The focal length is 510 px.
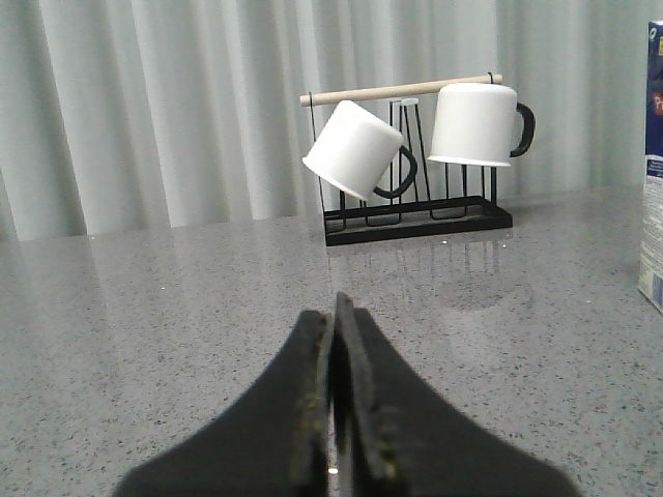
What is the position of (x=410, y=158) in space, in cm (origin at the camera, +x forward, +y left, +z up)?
(60.4, -9.3, 8.2)

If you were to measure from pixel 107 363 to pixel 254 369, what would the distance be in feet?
0.38

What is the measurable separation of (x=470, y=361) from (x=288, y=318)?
0.16 m

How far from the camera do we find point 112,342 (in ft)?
1.37

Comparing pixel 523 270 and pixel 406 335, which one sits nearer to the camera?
pixel 406 335

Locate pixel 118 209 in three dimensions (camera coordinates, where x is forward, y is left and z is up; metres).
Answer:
(0.800, 0.333, 0.028)

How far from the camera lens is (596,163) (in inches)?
30.56

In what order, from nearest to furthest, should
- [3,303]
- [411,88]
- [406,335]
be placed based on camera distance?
[406,335]
[3,303]
[411,88]

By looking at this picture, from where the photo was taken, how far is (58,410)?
1.074 ft

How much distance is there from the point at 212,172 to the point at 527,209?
0.46 metres

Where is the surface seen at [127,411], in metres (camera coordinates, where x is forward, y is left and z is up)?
(0.318, 0.126, -0.114)

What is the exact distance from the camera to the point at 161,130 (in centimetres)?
75.1

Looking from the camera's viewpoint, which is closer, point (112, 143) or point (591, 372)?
point (591, 372)

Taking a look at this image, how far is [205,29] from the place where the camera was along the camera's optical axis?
2.425 ft

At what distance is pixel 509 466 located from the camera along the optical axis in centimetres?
5.4

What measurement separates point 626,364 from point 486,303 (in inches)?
4.66

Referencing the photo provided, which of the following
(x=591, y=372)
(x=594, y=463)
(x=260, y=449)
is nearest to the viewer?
(x=260, y=449)

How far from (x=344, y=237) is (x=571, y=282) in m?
0.26

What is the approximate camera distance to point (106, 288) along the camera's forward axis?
54.9cm

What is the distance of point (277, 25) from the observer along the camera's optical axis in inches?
29.13

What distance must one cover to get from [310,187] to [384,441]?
73.8 cm

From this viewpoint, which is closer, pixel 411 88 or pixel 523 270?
pixel 523 270

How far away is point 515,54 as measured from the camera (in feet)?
2.43
